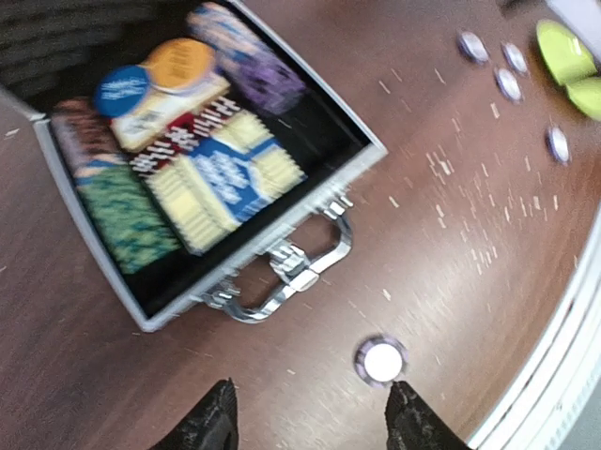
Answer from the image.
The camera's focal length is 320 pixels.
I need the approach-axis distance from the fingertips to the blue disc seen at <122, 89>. 165 mm
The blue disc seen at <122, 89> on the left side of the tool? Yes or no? yes
